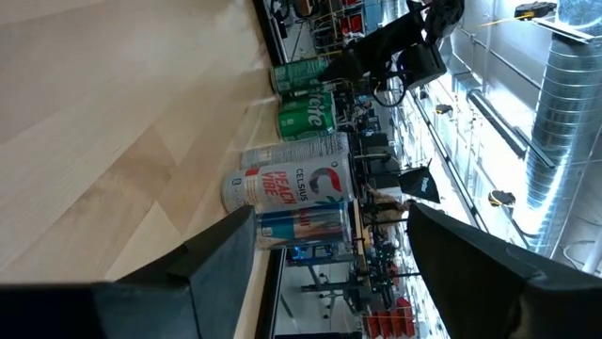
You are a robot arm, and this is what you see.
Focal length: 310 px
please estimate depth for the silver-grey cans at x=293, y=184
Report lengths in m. 0.346 m
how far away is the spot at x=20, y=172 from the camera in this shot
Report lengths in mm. 159 mm
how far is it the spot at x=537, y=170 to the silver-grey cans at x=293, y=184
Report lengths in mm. 3578 mm
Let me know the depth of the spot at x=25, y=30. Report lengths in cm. 17.3 cm
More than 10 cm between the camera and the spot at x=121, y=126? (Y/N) Y
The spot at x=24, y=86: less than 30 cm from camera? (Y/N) Y
